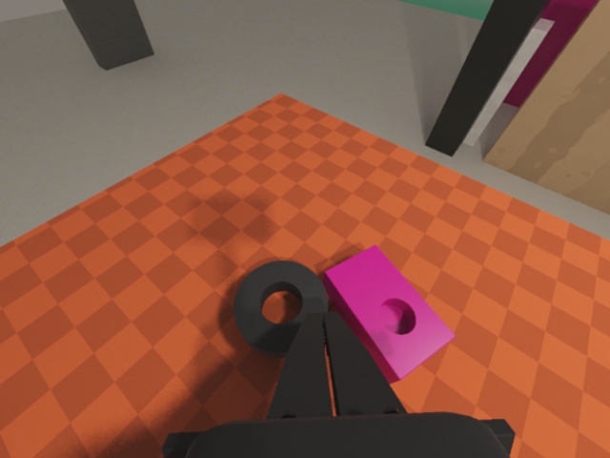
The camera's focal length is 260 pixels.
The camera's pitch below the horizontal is 54°.
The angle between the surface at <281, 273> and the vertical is 90°.
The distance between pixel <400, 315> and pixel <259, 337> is 0.11 m.
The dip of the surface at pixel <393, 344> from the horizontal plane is 0°.
